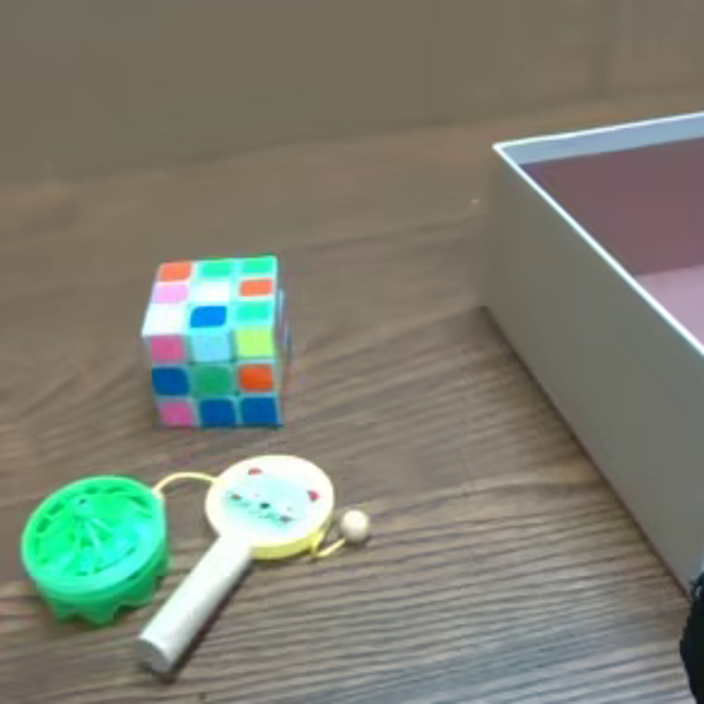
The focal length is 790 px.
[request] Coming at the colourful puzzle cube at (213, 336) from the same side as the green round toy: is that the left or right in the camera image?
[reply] Left.
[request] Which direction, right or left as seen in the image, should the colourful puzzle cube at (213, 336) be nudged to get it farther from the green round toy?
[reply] Right.
